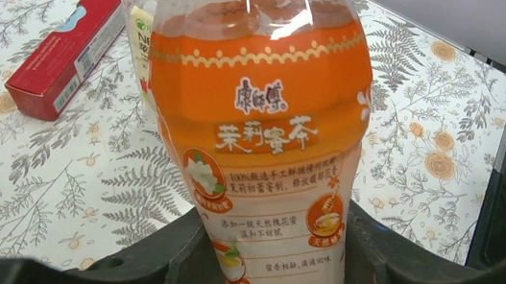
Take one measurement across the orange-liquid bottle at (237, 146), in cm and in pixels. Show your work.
Real size ≈ 4.5 cm
Edges: (168, 146), (359, 146)
Size in pixels = 359 - 168 = 191 px
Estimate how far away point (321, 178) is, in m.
0.087
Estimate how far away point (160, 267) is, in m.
0.070
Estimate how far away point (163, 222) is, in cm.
37.7
